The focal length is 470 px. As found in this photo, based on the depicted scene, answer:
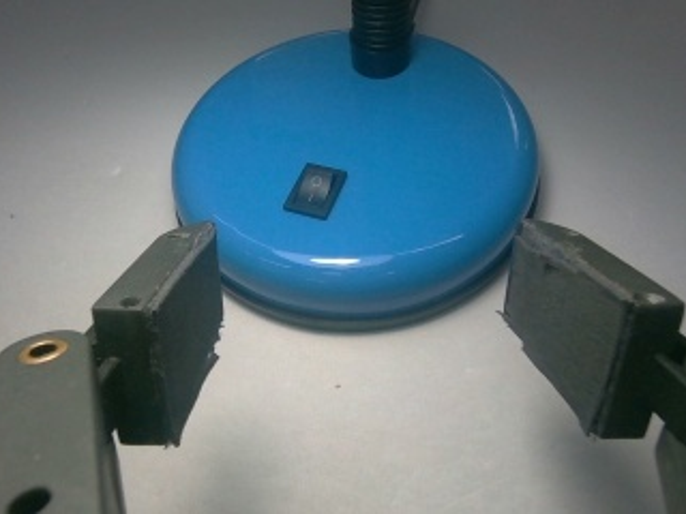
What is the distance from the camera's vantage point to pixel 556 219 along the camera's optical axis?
178 mm

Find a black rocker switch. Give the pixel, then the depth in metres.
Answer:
(316, 191), 0.156 metres

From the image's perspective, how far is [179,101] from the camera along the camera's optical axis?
227 mm

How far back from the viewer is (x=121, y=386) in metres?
0.069

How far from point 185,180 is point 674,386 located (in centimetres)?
15.0

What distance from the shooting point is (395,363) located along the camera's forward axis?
0.151m

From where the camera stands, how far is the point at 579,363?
8.1 centimetres

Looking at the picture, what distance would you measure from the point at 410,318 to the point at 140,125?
0.518 ft

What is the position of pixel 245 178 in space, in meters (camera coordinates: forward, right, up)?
(0.162, -0.034, 0.027)

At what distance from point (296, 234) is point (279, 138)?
0.144ft

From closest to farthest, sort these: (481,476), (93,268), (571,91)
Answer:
(481,476) < (93,268) < (571,91)

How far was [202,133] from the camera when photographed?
176 mm

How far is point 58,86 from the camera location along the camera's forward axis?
0.238 metres

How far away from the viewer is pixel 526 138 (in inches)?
6.68

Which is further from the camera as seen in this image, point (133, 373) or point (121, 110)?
point (121, 110)

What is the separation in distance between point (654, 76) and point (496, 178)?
4.92 inches

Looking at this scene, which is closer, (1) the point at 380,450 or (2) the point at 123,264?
(1) the point at 380,450

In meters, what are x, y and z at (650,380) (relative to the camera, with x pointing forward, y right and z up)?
(0.073, 0.048, -0.019)
